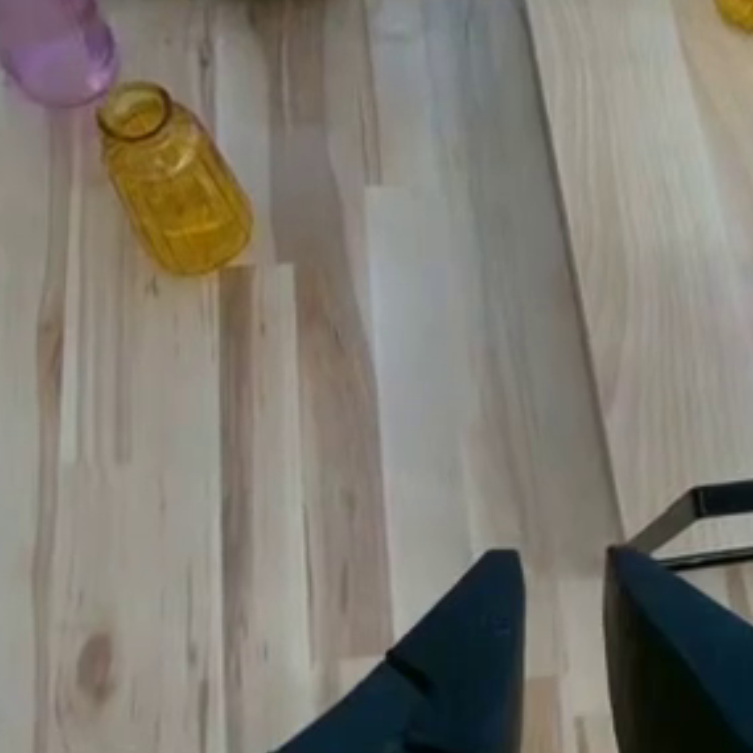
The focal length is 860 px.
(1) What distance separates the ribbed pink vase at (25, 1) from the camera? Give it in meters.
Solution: 0.420 m
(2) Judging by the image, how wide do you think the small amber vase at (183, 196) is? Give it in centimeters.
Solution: 5.4 cm
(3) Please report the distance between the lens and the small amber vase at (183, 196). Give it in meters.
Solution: 0.444 m
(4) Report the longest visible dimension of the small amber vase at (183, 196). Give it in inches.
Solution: 4.4 in
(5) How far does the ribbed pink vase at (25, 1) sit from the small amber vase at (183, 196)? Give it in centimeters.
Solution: 11.8 cm
